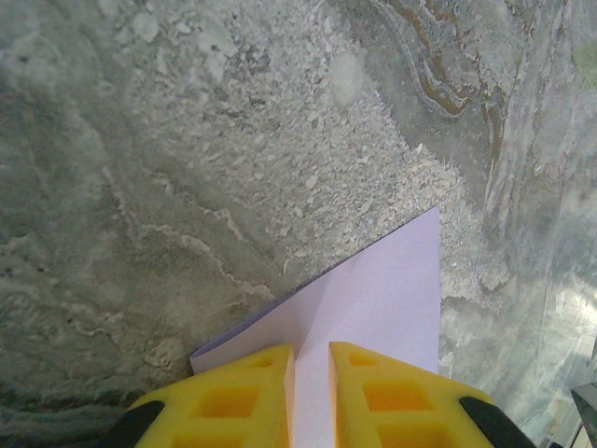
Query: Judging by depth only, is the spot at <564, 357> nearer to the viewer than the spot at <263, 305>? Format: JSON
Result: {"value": false}
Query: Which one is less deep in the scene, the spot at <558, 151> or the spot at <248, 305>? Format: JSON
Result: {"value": "spot at <248, 305>"}
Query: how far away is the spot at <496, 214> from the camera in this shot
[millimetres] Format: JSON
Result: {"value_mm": 171}
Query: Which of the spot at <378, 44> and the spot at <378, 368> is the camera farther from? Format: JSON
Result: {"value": "spot at <378, 44>"}
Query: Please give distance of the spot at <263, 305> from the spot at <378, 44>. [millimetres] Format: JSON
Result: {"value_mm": 73}
